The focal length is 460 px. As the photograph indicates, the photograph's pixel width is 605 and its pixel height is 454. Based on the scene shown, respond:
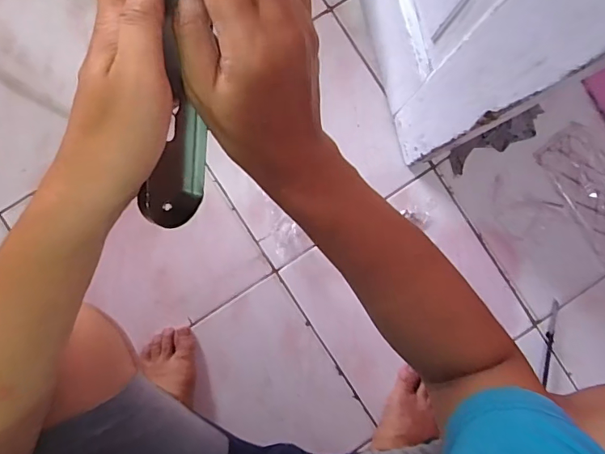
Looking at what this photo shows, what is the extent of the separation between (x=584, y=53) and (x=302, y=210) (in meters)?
0.218

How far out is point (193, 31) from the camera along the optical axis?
249mm

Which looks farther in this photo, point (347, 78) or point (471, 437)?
point (347, 78)

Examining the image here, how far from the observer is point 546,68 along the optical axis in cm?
35.2

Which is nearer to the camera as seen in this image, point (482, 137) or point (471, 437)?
point (471, 437)

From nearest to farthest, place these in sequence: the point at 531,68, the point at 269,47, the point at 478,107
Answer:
the point at 269,47
the point at 531,68
the point at 478,107

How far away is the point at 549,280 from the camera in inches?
29.10

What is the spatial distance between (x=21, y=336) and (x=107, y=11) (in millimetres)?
185

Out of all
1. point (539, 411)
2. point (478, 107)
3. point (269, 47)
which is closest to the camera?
point (269, 47)

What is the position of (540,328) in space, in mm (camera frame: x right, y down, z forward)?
(380, 162, 735)

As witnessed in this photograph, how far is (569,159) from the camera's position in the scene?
0.739 meters

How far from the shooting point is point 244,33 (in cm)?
22.6

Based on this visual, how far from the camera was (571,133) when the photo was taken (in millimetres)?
736

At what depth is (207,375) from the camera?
69.2cm

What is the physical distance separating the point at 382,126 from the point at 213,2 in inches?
21.39

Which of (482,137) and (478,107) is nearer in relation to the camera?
(478,107)

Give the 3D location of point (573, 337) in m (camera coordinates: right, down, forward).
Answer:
(0.432, 0.177, 0.737)

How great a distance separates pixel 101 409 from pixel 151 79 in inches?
10.78

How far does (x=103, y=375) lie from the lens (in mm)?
362

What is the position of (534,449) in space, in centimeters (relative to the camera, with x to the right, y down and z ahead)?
(15.1, 14.5, 30.0)

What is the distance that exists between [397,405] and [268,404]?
19.8 cm

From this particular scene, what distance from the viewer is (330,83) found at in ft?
2.392

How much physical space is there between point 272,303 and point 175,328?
15.2 centimetres
